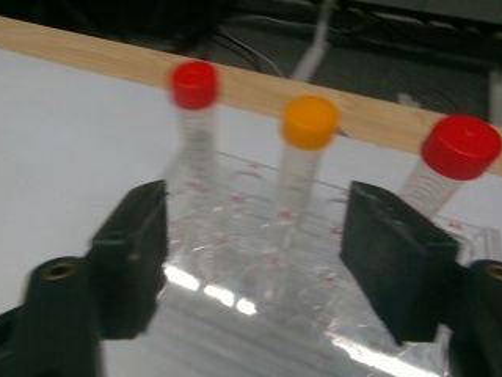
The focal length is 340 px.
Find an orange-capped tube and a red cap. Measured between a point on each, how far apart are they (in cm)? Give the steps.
Orange-capped tube: pixel (311, 113), depth ≈ 12.6 cm
Red cap: pixel (461, 146), depth ≈ 10.6 cm
Offset across the image ≈ 4.5 cm
Depth offset = 12.6 - 10.6 = 2.0 cm
Straight-line distance = √(offset across the image² + depth offset²) = √(4.5² + 2.0²) = 4.9 cm
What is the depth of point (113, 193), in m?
0.259
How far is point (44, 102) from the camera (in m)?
0.334
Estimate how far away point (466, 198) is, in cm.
25.4
